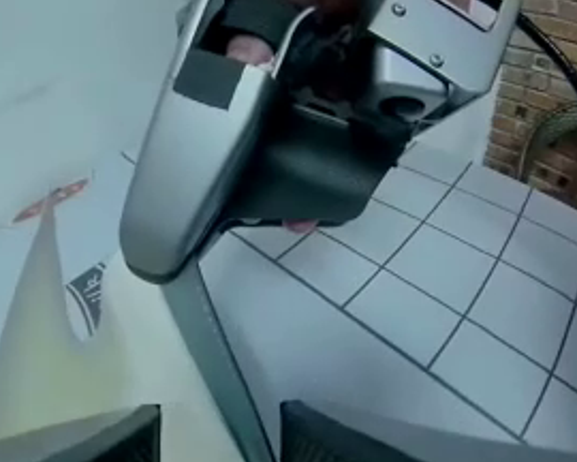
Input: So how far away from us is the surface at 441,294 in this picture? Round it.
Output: 9 in
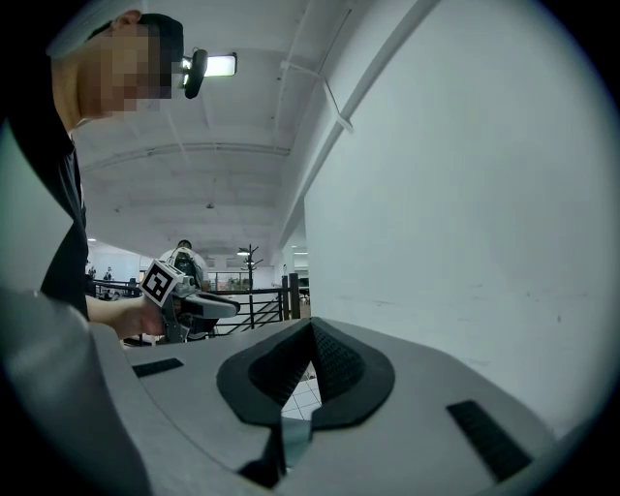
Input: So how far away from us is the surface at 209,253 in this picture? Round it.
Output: 189 in
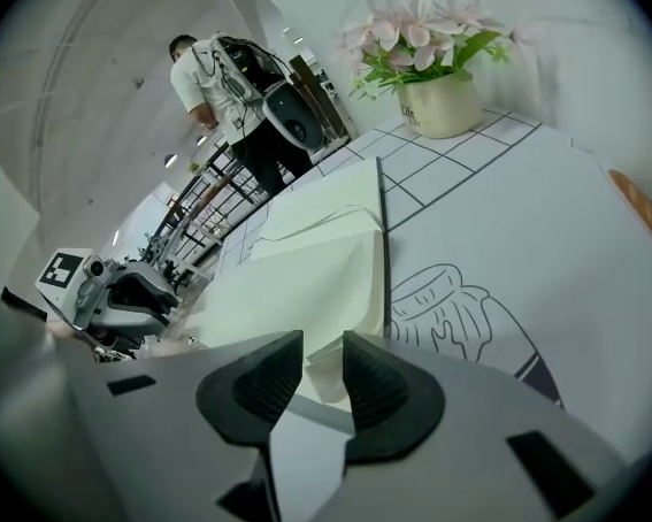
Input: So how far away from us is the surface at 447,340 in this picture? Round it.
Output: 4 in
